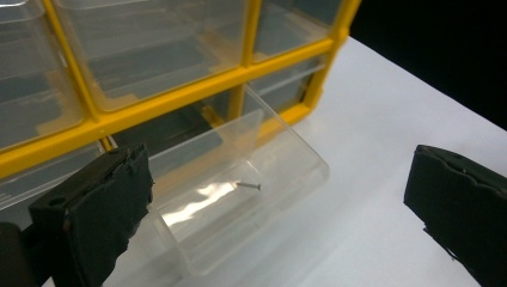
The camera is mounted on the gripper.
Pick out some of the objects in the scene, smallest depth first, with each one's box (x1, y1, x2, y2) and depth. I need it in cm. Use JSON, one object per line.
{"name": "clear plastic drawer", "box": [0, 0, 81, 149], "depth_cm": 13.0}
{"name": "clear plastic drawer", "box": [54, 0, 246, 110], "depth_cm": 14.7}
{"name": "clear plastic drawer", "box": [0, 142, 103, 228], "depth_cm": 14.7}
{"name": "yellow drawer organizer", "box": [0, 0, 360, 178], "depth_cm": 15.3}
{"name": "clear plastic drawer", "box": [253, 0, 341, 61], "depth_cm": 21.9}
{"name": "clear plastic drawer", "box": [124, 92, 329, 280], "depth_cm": 27.6}
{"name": "clear plastic drawer", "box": [244, 56, 325, 112], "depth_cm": 29.1}

